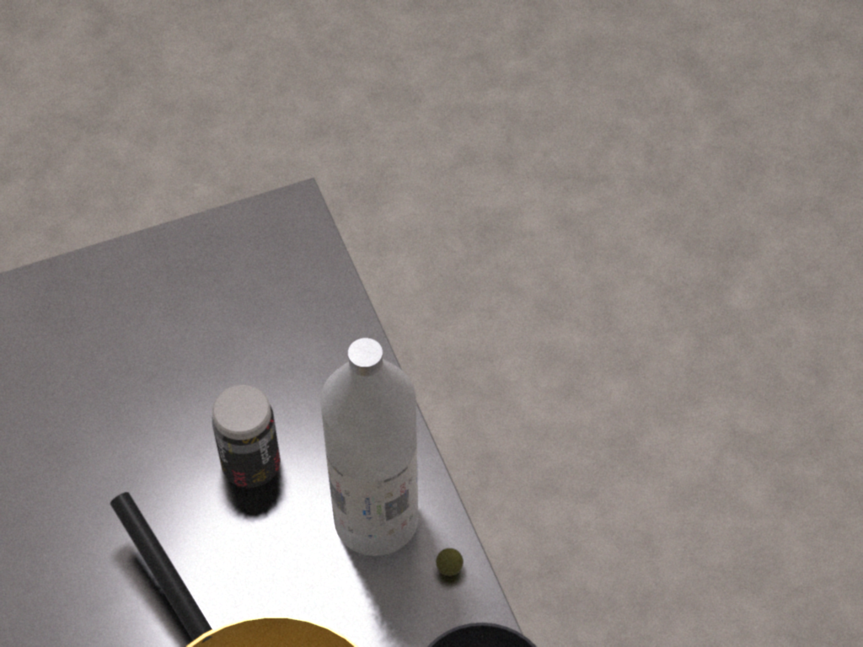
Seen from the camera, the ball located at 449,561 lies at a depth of 5.6 feet.
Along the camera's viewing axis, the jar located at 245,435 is 5.5 feet out.
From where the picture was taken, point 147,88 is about 9.8 feet away.
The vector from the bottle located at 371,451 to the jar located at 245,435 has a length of 0.6 feet.
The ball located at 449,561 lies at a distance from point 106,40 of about 5.5 feet.
